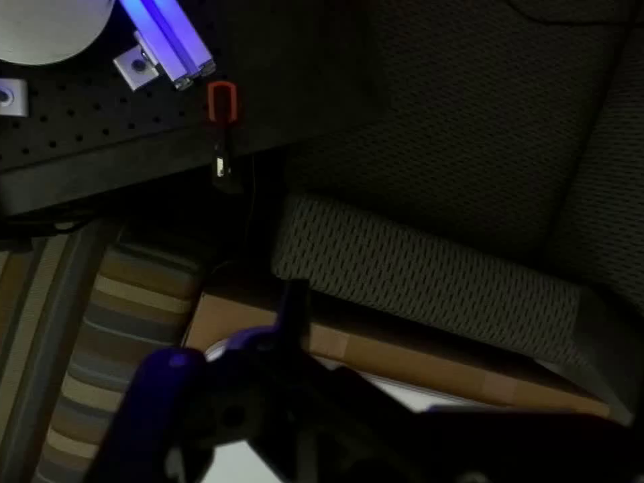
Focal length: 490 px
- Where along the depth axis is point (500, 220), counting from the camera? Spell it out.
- Eighty-three centimetres
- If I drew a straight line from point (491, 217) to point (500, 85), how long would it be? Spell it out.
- Twenty-two centimetres
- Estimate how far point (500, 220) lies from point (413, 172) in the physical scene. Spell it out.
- Eighteen centimetres
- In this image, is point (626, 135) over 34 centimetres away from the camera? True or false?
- True
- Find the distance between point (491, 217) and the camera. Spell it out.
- Eighty-three centimetres
